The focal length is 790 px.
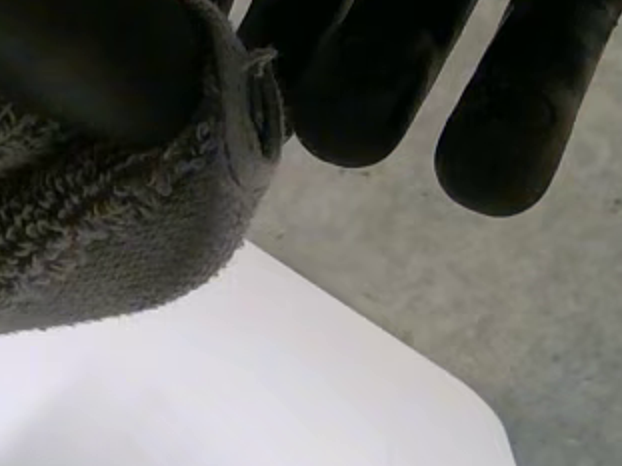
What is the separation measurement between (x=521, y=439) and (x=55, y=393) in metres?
0.524

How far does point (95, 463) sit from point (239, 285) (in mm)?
289

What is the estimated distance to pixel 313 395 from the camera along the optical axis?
52.7 cm

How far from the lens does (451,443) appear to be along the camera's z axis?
604 millimetres

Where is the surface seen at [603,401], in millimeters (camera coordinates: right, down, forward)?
(264, 152, 741)

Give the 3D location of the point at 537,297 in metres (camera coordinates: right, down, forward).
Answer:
(0.199, 0.057, 0.720)

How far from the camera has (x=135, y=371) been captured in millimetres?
415

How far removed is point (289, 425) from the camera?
1.540 feet

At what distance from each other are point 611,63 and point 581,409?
31.2cm

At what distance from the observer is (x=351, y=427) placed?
20.48 inches

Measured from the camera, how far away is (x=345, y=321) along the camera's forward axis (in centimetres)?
69.4

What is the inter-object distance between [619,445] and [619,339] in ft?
0.345

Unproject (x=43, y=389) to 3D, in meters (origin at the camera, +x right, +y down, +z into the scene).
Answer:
(-0.122, 0.071, 0.352)

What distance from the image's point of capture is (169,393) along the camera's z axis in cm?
41.7

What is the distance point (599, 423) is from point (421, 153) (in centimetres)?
30.1

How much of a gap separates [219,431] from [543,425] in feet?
1.425

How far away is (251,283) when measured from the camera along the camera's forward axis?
63.2cm

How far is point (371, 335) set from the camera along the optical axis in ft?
2.320
